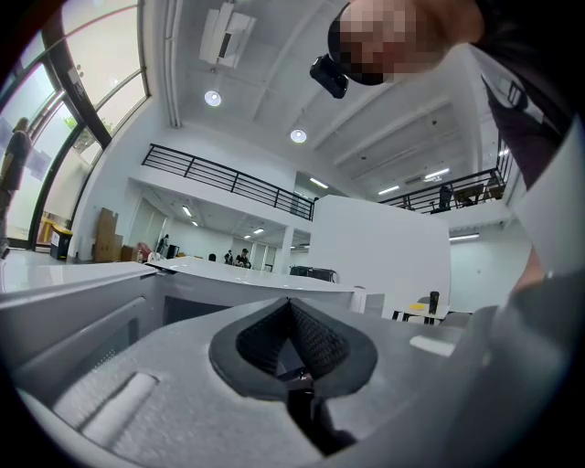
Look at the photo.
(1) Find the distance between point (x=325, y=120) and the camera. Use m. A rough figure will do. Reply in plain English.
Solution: Measured from the camera, point (x=325, y=120) is 3.59 metres away.
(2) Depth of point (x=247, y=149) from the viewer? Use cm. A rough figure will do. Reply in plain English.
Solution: Seen from the camera, point (x=247, y=149) lies at a depth of 401 centimetres.
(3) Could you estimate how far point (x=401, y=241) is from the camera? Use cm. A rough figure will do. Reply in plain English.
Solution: The camera is separated from point (x=401, y=241) by 209 centimetres.
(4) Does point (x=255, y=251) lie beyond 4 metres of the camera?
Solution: Yes.
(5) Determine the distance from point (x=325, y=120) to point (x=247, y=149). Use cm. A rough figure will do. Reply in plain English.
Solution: Measured in 3D, the distance from point (x=325, y=120) to point (x=247, y=149) is 270 centimetres.
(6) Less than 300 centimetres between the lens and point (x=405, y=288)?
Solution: Yes.
